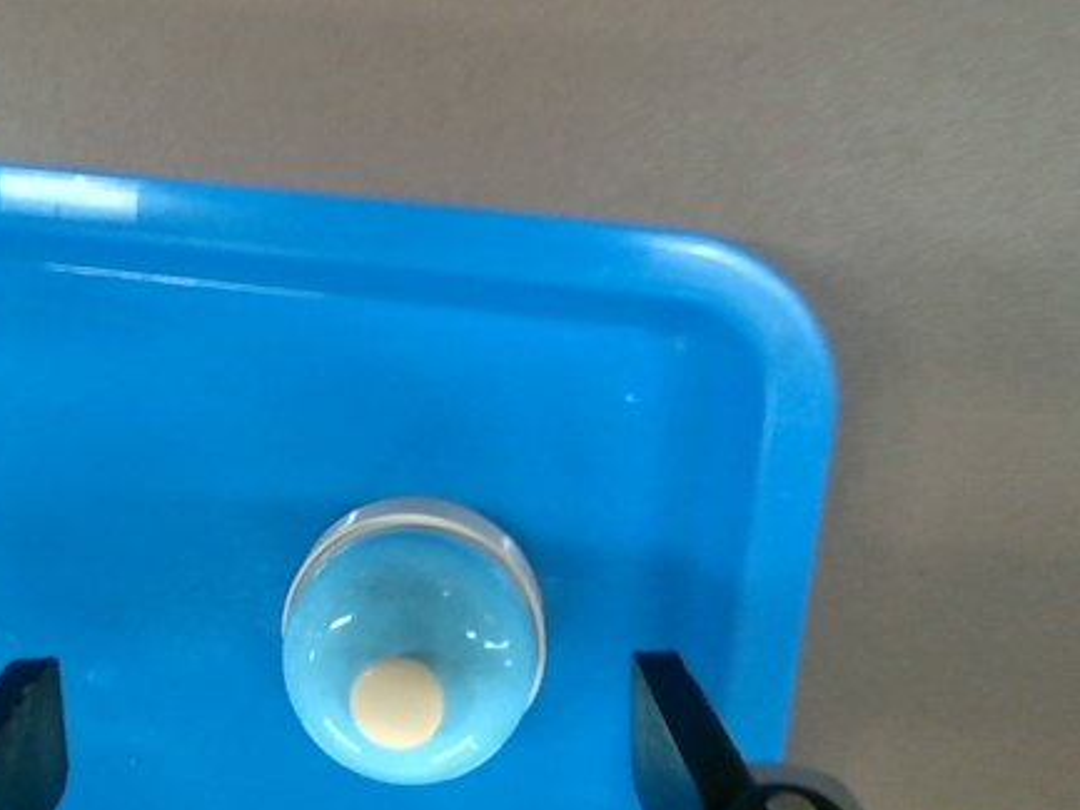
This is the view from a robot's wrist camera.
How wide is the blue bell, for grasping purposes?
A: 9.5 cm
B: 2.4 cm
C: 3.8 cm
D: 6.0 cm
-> D
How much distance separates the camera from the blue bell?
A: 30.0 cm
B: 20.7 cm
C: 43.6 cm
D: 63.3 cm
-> B
